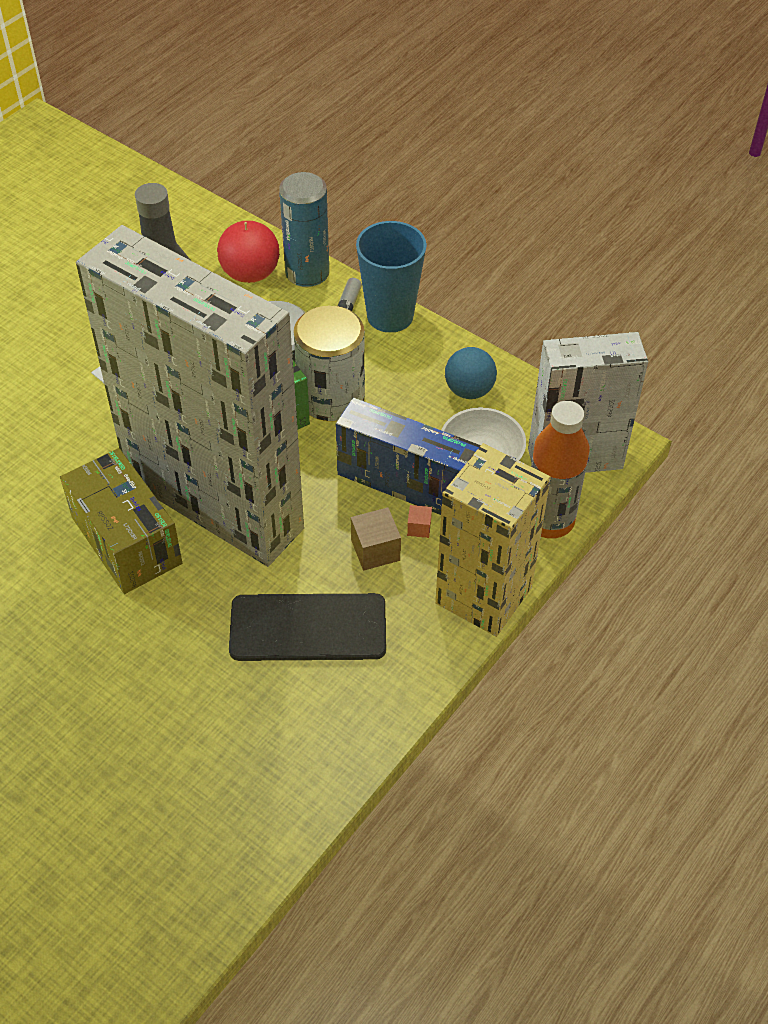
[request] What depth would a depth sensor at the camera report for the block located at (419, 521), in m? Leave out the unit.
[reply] 1.36
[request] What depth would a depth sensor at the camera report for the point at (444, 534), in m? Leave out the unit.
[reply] 1.23
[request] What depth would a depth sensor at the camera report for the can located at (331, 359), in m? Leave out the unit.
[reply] 1.39
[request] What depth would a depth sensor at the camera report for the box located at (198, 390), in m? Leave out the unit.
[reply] 1.19
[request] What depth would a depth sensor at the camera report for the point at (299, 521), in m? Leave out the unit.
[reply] 1.36
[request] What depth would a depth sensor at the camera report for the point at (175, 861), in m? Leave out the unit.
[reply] 1.16
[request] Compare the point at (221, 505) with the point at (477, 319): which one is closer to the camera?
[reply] point at (221, 505)
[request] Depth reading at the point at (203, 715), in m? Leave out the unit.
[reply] 1.25
